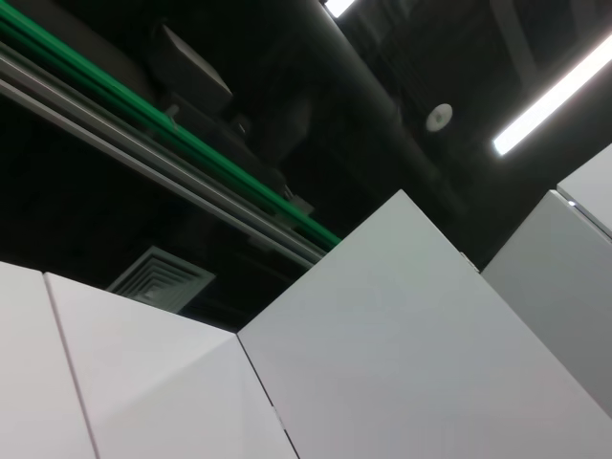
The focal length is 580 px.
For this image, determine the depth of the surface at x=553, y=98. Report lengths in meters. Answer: Around 3.806m
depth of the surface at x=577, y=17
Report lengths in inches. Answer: Around 156.8in
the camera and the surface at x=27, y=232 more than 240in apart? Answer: Nope
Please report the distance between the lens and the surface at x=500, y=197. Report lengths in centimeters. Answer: Around 513.7cm
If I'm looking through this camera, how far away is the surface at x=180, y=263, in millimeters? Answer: Around 3083mm
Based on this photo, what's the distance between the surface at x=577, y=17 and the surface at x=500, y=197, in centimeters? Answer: Around 163.4cm
